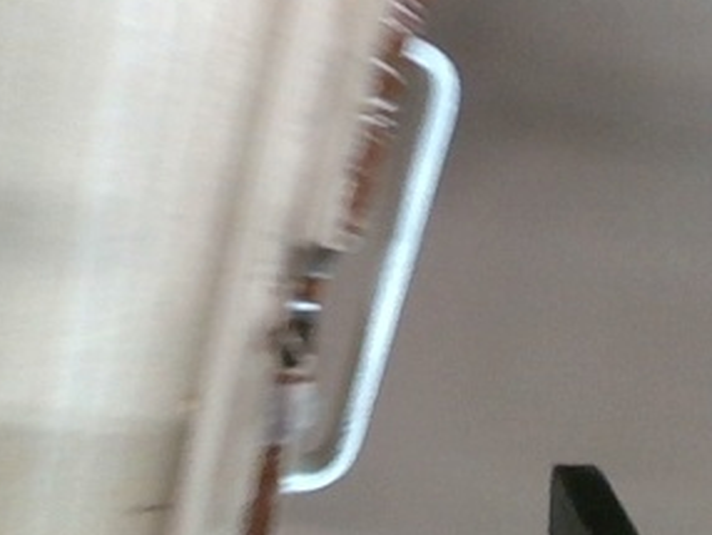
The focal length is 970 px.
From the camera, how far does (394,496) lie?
54.0 cm

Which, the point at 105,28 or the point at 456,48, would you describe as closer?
the point at 105,28

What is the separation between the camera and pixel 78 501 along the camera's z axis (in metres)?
0.370

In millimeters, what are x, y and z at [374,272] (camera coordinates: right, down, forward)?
(9, 2, 487)

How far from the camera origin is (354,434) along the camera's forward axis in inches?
20.28

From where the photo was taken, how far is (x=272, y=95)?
1.056 ft

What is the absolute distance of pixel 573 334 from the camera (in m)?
0.526

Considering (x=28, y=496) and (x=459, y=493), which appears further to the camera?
(x=459, y=493)

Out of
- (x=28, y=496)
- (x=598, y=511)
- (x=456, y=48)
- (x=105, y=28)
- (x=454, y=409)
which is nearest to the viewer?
(x=598, y=511)

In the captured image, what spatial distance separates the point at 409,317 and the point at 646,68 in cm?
17.2

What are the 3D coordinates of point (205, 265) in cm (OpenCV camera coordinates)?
(-5.4, -0.1, 34.6)

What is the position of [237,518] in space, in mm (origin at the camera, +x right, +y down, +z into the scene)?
(-37, 78, 312)

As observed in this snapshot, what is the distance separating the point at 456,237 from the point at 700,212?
5.26 inches

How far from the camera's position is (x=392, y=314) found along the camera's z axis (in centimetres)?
49.8

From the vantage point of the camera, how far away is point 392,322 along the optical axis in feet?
1.639

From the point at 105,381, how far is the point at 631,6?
0.985 feet

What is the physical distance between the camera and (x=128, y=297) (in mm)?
345

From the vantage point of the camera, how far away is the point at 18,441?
1.171 feet

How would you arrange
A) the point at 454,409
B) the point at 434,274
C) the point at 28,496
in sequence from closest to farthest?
1. the point at 28,496
2. the point at 434,274
3. the point at 454,409

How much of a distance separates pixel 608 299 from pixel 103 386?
0.281m

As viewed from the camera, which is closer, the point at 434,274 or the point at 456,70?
the point at 456,70

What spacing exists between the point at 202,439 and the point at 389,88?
0.510ft

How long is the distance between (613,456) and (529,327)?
3.96 inches
